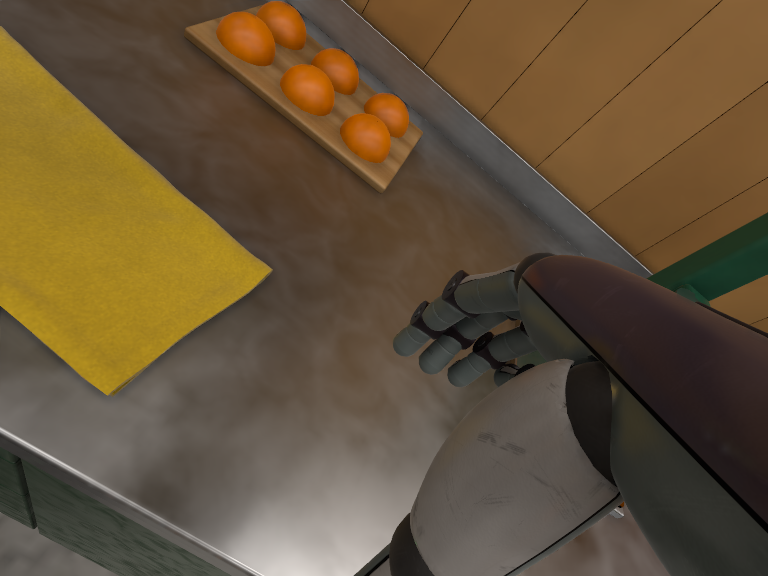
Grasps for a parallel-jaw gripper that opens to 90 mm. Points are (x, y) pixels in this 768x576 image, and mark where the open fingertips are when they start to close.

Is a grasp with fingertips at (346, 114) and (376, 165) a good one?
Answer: Yes

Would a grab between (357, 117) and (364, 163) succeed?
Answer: Yes

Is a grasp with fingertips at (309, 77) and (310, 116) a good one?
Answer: Yes

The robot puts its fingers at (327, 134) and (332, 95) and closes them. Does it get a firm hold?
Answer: No

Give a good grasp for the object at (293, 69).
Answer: [[275, 75], [337, 109]]

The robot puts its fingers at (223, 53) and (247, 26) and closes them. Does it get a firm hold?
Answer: Yes

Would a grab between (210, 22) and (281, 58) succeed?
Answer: Yes

